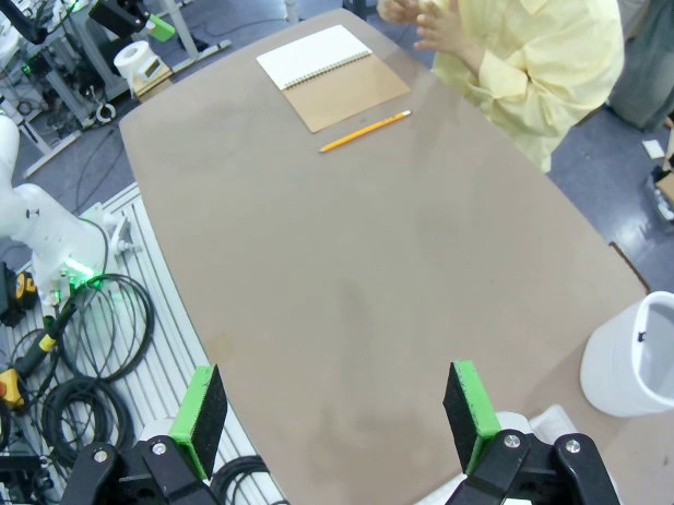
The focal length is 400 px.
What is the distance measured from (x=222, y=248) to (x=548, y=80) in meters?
0.64

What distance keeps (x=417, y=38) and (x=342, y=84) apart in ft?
5.66

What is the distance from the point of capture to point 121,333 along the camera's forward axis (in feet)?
2.31

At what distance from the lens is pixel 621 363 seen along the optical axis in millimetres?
354

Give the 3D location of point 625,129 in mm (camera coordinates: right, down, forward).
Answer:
(1627, -709, 1749)

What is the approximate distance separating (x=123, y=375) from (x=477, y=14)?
1011 mm

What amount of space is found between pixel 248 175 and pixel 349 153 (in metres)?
0.17

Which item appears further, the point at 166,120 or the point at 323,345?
the point at 166,120

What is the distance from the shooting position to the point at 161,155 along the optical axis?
69.9 centimetres

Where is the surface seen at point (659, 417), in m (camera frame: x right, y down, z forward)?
(0.472, 0.239, 0.404)

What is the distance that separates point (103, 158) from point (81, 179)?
17.5cm

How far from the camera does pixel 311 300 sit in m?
0.54

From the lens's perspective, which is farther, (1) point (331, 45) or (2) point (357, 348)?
(1) point (331, 45)

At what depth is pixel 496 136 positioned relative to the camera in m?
0.64

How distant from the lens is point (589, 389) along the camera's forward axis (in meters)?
0.42

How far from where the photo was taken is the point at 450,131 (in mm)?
647

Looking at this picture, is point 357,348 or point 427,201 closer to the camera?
point 357,348

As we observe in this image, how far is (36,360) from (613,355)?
3.270ft

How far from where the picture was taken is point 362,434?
460 millimetres

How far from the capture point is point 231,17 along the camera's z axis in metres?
2.50

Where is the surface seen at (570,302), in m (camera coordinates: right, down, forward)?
(0.335, 0.071, 0.499)

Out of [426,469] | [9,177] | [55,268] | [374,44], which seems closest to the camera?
[426,469]

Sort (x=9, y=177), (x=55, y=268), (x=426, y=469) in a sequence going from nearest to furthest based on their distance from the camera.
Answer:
(x=426, y=469)
(x=9, y=177)
(x=55, y=268)
